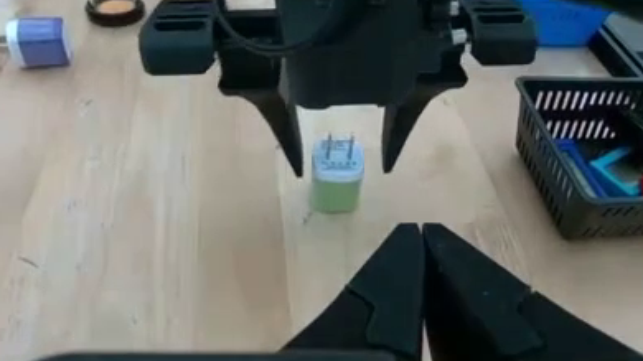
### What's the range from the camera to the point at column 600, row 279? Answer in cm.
The camera is 30 cm from the point at column 600, row 279.

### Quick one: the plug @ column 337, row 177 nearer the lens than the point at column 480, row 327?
no

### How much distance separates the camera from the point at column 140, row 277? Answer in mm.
Somewhere near 289 mm.

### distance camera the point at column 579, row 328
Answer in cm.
6 cm or so.

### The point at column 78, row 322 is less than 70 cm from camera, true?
yes

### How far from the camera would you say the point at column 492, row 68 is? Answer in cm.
Its depth is about 44 cm.

